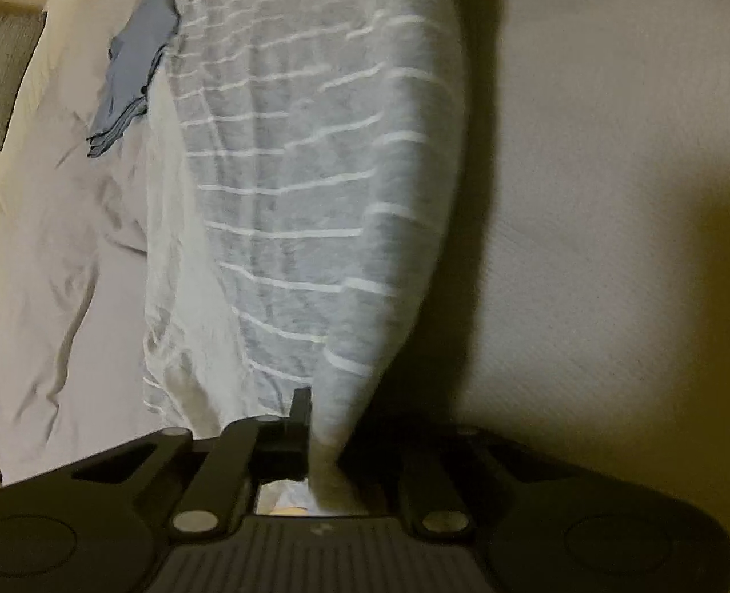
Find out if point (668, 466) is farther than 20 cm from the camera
No.
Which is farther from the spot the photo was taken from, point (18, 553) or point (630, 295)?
point (630, 295)
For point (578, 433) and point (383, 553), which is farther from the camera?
point (578, 433)
